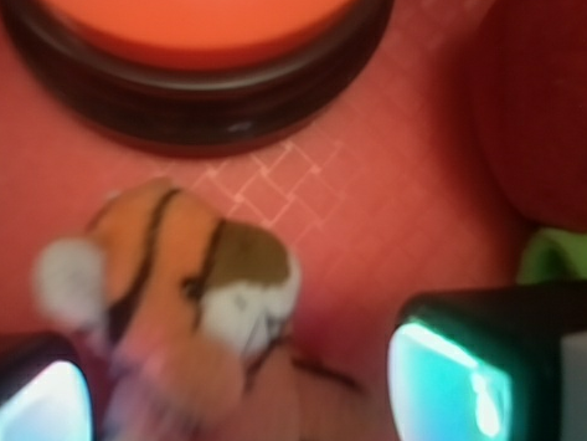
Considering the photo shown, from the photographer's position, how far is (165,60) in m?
0.061

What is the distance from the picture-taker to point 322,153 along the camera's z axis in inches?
3.70

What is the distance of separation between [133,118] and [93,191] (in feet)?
0.071

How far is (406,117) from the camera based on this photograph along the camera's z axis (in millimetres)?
99

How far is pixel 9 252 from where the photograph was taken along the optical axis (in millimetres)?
80

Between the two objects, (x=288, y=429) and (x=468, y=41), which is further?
(x=468, y=41)

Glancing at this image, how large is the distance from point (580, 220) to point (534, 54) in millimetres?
33

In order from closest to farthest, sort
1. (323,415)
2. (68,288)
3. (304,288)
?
1. (68,288)
2. (323,415)
3. (304,288)

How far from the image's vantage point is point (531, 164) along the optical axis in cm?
7.9

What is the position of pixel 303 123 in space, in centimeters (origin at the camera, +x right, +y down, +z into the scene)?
(0.2, -2.0, 8.6)

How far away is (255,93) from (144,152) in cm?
3.1

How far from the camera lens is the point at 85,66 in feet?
0.205

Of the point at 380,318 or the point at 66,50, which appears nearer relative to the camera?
the point at 66,50

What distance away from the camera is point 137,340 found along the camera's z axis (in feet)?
0.171

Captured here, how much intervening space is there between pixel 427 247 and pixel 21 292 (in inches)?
3.56

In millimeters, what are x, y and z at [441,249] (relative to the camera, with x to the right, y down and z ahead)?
(34, 7, 98)

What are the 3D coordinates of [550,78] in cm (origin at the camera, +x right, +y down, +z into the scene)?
(4.5, -2.4, 7.2)

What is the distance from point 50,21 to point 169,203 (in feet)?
0.114

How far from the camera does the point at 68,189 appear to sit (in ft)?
0.272

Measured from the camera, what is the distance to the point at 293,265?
0.062m

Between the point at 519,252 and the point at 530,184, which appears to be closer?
the point at 530,184

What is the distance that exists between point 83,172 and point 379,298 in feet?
0.234

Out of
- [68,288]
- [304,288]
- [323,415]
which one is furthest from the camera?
[304,288]
